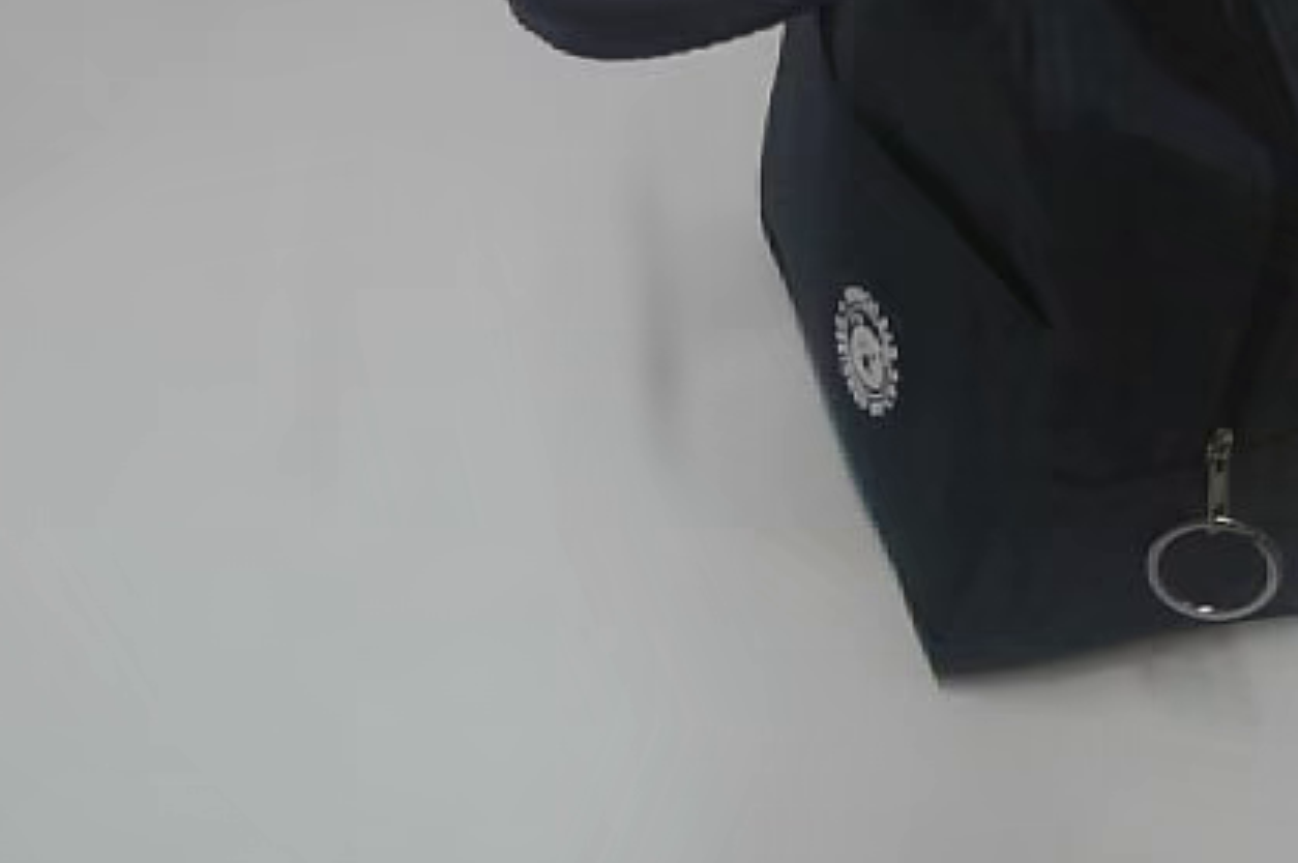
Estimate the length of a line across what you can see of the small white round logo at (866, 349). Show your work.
Real size ≈ 3.7 cm
Endpoints: (859, 285), (874, 418)
Size in the image = √((874 - 859)² + (418 - 285)²) = 134 px
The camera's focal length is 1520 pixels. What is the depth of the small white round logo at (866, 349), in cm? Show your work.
Depth = focal length × real size / size in the image = 1520 × 3.7 / 134 = 42.0 cm
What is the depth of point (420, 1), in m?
0.63
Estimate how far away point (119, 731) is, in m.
0.42
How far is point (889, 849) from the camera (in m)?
0.39
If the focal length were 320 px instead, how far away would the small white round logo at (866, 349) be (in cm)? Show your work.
Depth = focal length × real size / size in the image = 320 × 3.7 / 134 = 8.8 cm
